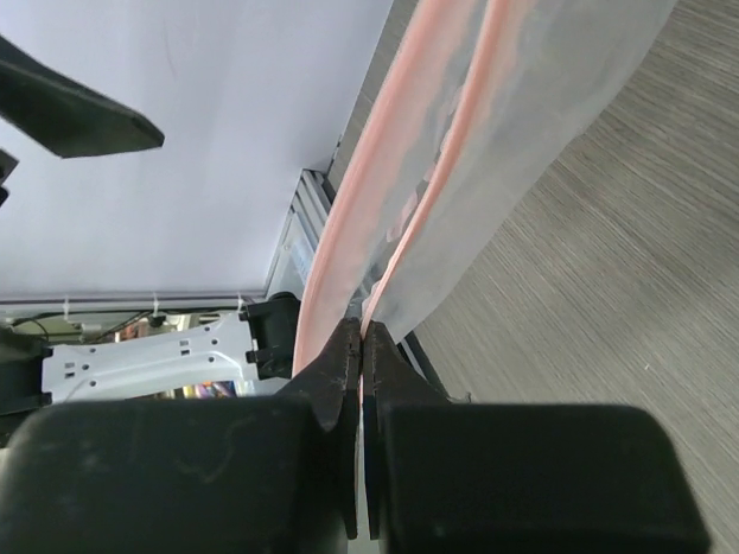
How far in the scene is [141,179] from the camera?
0.66 metres

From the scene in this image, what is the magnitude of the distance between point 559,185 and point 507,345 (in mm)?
136

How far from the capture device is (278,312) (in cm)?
50.1

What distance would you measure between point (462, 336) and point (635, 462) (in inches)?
16.18

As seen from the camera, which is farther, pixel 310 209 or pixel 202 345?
pixel 310 209

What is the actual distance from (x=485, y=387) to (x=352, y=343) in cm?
31.9

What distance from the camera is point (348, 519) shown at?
7.4cm

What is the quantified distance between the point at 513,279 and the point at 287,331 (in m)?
0.24

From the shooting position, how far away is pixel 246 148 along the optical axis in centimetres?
68.6

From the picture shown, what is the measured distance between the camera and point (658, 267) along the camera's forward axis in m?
0.28

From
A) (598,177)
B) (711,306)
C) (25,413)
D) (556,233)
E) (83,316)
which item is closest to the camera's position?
(711,306)

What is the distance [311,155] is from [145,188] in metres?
0.25

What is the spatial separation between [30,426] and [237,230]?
0.79 meters

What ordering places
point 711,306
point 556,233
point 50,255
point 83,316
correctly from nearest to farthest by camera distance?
1. point 711,306
2. point 556,233
3. point 50,255
4. point 83,316

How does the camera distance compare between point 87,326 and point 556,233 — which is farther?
point 87,326

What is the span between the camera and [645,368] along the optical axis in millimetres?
289

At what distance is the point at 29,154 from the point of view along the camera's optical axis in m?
0.58

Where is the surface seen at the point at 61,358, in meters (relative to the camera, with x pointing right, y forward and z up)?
(-0.292, 0.438, -0.077)

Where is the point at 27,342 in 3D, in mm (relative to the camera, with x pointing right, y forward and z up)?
(-324, 439, -62)

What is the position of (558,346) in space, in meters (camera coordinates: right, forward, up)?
(0.141, 0.344, -0.052)

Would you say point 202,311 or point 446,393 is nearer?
point 446,393

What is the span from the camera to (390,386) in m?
0.09

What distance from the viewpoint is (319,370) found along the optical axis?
0.10 m
